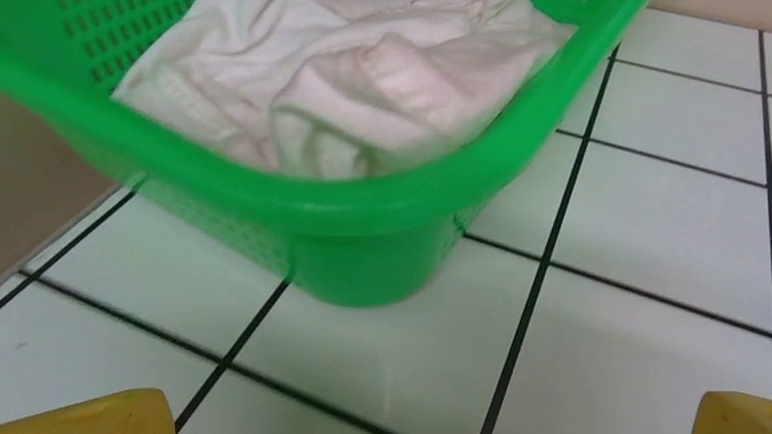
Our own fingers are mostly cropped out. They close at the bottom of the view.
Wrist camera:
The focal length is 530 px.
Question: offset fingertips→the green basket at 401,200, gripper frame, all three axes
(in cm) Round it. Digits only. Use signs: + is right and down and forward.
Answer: -1, -2, +5

